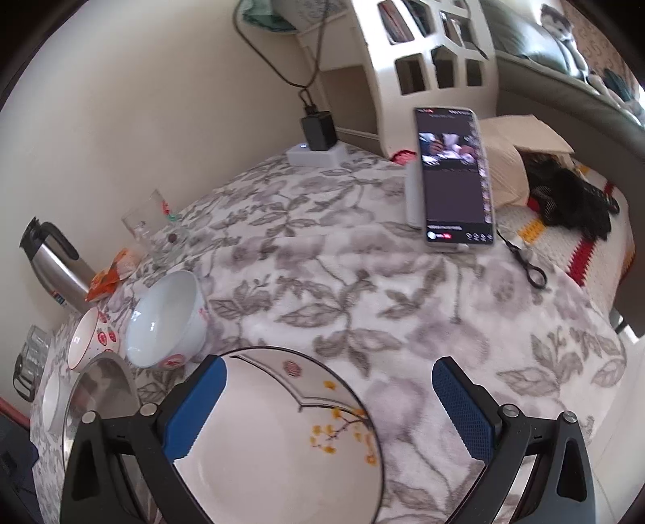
How far is it from the white flowered plate located at (282, 435) over to pixel (481, 266), in cm? Just the number.
22.1

Guess how far the white flowered plate located at (282, 435) is from the lens. Measure in cm. Just the number.
15.9

How far away does pixel (481, 266) sit from the point where this was shot, in cm? Just the number.
19.6

What is the depth value of pixel (360, 376), in cm? Just the number.
17.4

From the camera, how far is pixel (367, 102), in cm? Just the number.
51.8

